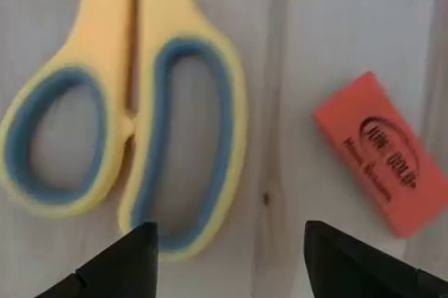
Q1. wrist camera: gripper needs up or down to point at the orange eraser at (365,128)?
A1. up

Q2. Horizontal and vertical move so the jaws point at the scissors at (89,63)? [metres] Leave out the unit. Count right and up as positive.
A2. -0.039, 0.046

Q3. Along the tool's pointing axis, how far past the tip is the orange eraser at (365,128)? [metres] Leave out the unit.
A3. 0.012

